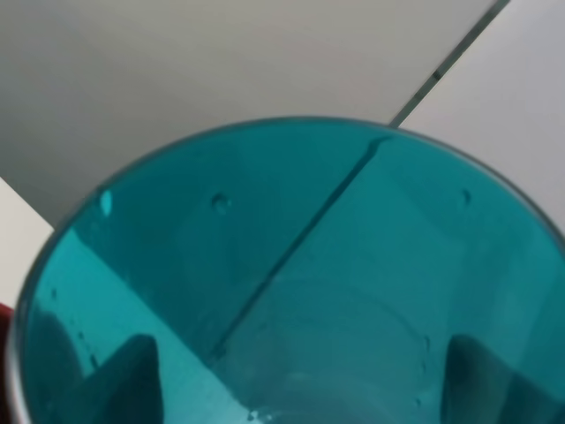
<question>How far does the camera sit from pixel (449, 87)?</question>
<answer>Roughly 34.0 centimetres.</answer>
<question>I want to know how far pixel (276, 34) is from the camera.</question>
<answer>Roughly 35.7 centimetres.</answer>
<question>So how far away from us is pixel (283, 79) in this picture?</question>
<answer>Roughly 36.6 centimetres.</answer>
